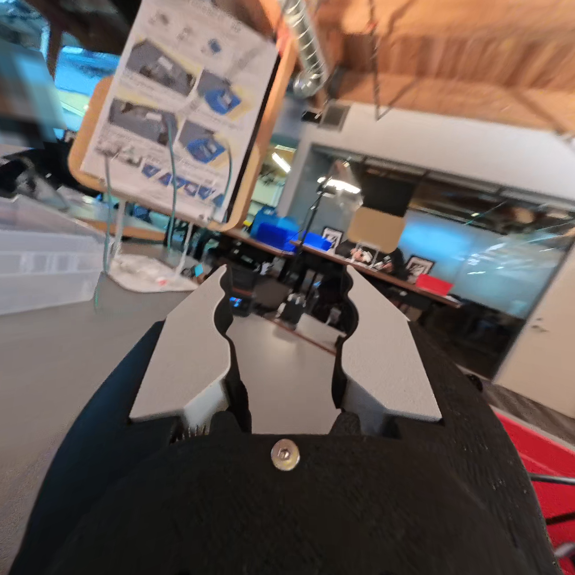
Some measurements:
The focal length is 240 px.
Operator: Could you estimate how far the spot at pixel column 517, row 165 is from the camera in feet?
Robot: ~9.8 feet
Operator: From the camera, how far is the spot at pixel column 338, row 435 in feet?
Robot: ~0.2 feet
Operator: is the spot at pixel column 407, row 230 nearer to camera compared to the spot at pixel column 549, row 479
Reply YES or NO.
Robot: NO
